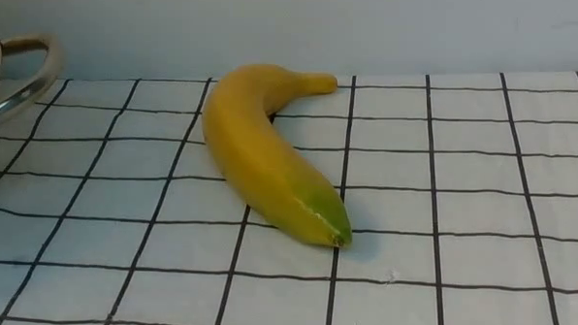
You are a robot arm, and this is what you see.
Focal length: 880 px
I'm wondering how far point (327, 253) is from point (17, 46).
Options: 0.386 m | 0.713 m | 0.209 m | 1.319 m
0.209 m
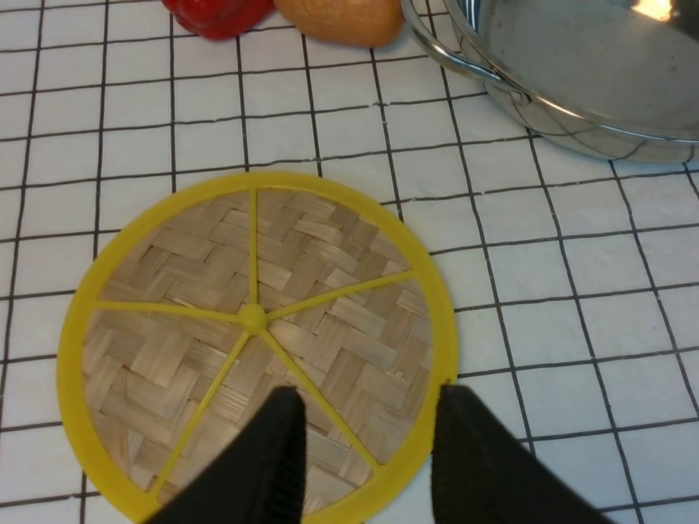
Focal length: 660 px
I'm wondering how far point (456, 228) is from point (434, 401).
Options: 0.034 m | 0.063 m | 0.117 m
0.117 m
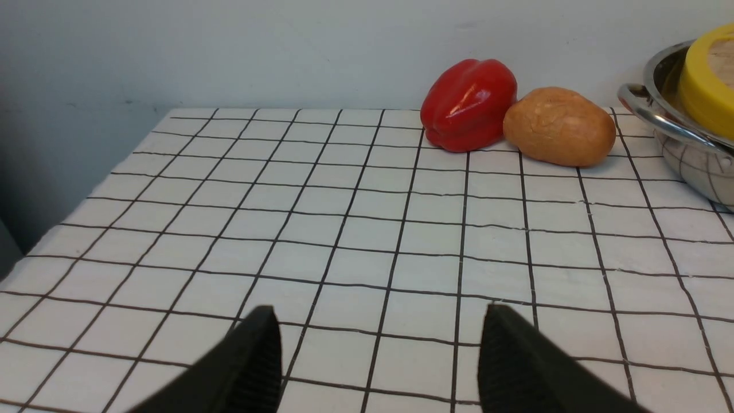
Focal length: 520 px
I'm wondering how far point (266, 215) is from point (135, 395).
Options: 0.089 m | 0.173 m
0.173 m
